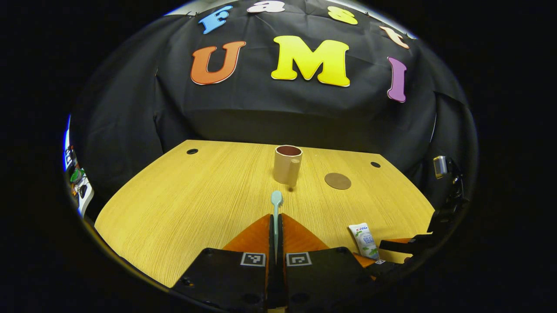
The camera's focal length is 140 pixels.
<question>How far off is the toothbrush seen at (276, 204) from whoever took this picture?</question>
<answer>approximately 14.8 cm</answer>
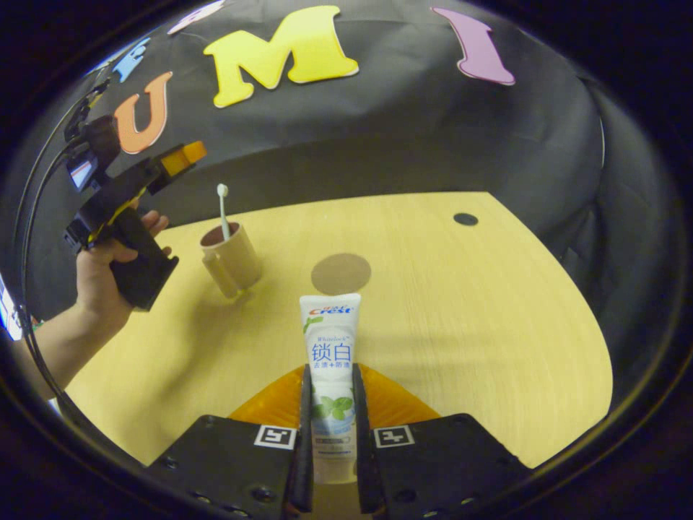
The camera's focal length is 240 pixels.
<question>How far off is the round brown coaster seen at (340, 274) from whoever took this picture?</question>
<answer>approximately 37.6 cm</answer>
